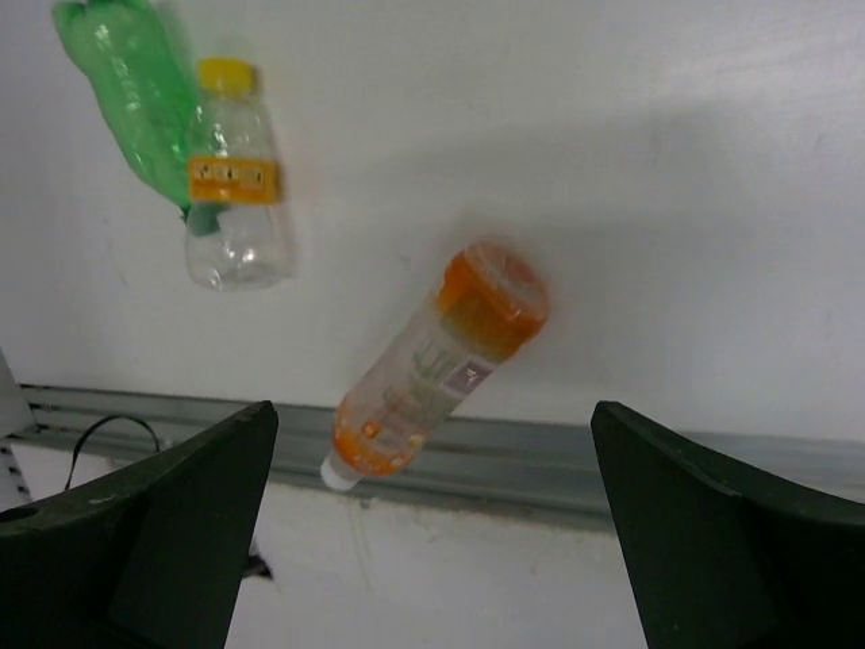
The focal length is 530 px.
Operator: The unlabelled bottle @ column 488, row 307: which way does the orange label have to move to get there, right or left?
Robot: right
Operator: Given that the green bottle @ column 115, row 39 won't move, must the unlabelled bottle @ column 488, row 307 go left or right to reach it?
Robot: left
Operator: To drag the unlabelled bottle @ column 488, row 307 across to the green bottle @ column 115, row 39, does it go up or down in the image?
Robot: up
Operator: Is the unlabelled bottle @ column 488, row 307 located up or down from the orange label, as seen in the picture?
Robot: down
